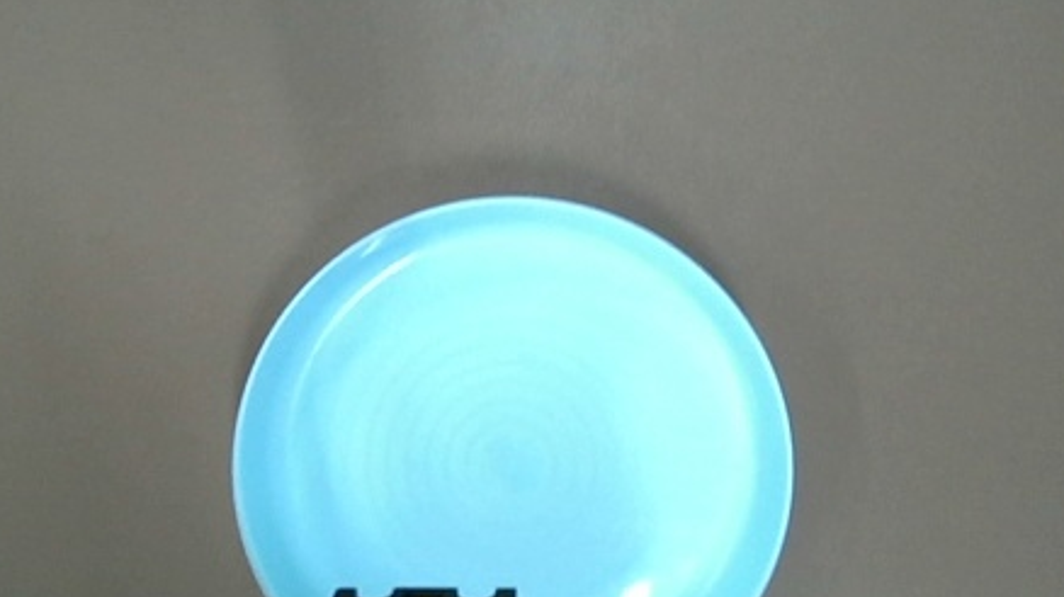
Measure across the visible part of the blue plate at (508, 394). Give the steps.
Actual size ≈ 18.4 cm
Opposite edges: (253, 368), (788, 509)
Apparent size = √((788 - 253)² + (509 - 368)²) = 553 px
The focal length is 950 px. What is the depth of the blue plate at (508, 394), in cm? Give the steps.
Depth = focal length · actual size / apparent size = 950 · 18.4 / 553 = 31.6 cm
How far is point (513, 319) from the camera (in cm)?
31.8
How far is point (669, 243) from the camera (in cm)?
30.1
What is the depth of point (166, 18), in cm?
31.1
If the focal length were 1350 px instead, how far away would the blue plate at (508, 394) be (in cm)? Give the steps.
Depth = focal length · actual size / apparent size = 1350 · 18.4 / 553 = 44.9 cm
